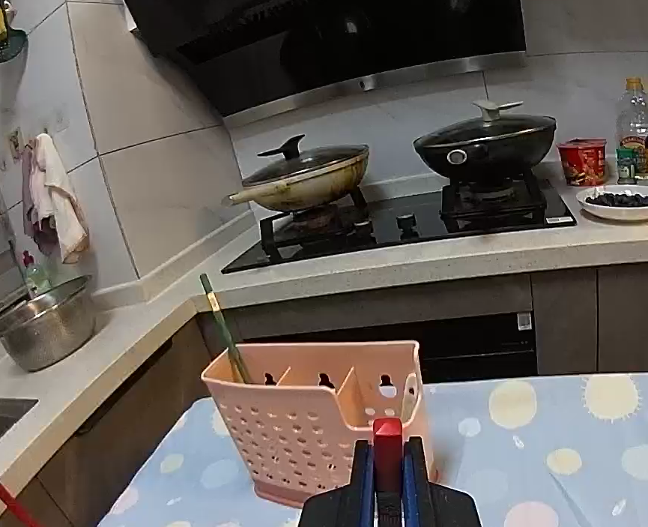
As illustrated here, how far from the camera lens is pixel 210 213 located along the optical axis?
4.309 feet

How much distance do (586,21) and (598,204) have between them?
0.62 meters

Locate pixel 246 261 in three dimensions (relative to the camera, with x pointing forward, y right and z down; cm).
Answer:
(106.7, -17.8, -0.8)

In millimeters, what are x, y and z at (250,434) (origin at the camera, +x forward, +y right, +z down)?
(389, -68, 148)

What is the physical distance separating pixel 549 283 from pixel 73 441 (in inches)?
32.74

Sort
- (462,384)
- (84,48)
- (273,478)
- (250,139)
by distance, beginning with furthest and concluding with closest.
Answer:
(250,139), (84,48), (462,384), (273,478)

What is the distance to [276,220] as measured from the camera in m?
1.24

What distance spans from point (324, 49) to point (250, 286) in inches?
26.43

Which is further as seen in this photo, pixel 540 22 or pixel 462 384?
pixel 540 22

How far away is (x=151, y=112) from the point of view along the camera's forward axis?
1.11 metres

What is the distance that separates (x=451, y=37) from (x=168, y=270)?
35.44 inches

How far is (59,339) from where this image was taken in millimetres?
829

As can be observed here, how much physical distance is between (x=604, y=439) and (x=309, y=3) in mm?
1063

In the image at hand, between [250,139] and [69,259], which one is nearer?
[69,259]

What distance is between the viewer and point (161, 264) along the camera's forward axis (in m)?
1.09

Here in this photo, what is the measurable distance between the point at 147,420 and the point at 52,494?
0.836 feet

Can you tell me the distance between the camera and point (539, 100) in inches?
44.25

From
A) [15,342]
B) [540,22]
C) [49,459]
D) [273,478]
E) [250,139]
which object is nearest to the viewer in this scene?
[273,478]

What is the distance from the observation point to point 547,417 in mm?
411

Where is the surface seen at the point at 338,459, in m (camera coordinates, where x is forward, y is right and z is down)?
(0.352, 0.009, 0.157)

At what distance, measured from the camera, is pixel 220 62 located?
1.20m

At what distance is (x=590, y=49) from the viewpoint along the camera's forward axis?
1.02 m

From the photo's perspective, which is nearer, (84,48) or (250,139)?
(84,48)
